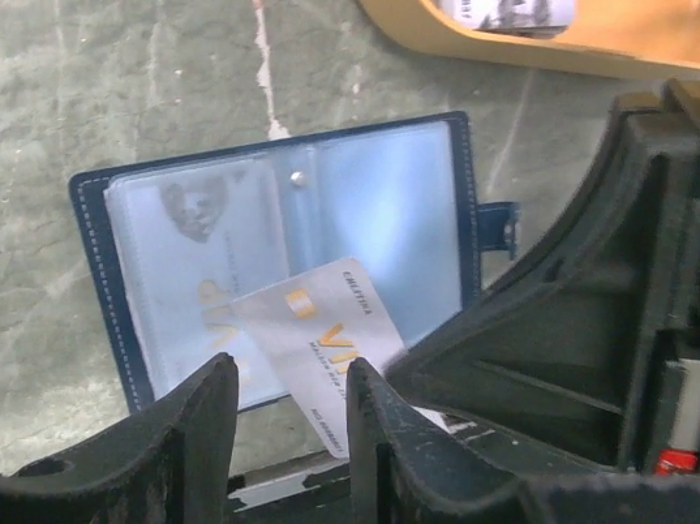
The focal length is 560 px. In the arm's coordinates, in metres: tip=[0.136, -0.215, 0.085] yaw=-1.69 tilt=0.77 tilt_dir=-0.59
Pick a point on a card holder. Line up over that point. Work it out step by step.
Card holder: pixel (206, 224)
Spot straight below the gripper: (226, 311)
Offset right in the picture ≈ -0.006 m
Offset up in the picture ≈ 0.032 m
Picture right, in the arm's axes = (cos(yaw), sin(yaw)) = (cos(-1.69), sin(-1.69)) = (-0.119, -0.993)
Picture up, in the arm's axes = (-sin(yaw), cos(yaw)) = (0.993, -0.119)
Move = offset right * picture right + offset up * picture up = -0.006 * (-0.119, -0.993) + 0.032 * (0.993, -0.119) = (0.032, 0.002) m
Target = tip + move = (0.136, -0.215) + (0.032, 0.002) = (0.168, -0.213) m
Length of the move = sqrt(0.032^2 + 0.002^2) = 0.032 m
Lined up before the move (within 0.02 m)? 0.032 >= 0.02, so no
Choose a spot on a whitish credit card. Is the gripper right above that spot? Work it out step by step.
Whitish credit card: pixel (317, 322)
Spot straight below the gripper: (226, 311)
Offset right in the picture ≈ 0.031 m
Offset up in the picture ≈ -0.004 m
Picture right, in the arm's axes = (cos(yaw), sin(yaw)) = (cos(-1.69), sin(-1.69)) = (-0.119, -0.993)
Picture up, in the arm's axes = (-sin(yaw), cos(yaw)) = (0.993, -0.119)
Move = offset right * picture right + offset up * picture up = 0.031 * (-0.119, -0.993) + (-0.004) * (0.993, -0.119) = (-0.008, -0.030) m
Target = tip + move = (0.136, -0.215) + (-0.008, -0.030) = (0.128, -0.245) m
Length of the move = sqrt((-0.008)^2 + (-0.030)^2) = 0.031 m
Lined up (within 0.02 m)? 0.031 >= 0.02, so no
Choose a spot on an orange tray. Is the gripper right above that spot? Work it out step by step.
Orange tray: pixel (651, 29)
Spot straight below the gripper: (226, 311)
Offset right in the picture ≈ 0.203 m
Offset up in the picture ≈ 0.117 m
Picture right, in the arm's axes = (cos(yaw), sin(yaw)) = (cos(-1.69), sin(-1.69)) = (-0.119, -0.993)
Picture up, in the arm's axes = (-sin(yaw), cos(yaw)) = (0.993, -0.119)
Move = offset right * picture right + offset up * picture up = 0.203 * (-0.119, -0.993) + 0.117 * (0.993, -0.119) = (0.092, -0.216) m
Target = tip + move = (0.136, -0.215) + (0.092, -0.216) = (0.228, -0.431) m
Length of the move = sqrt(0.092^2 + (-0.216)^2) = 0.235 m
Lined up (within 0.02 m)? 0.235 >= 0.02, so no
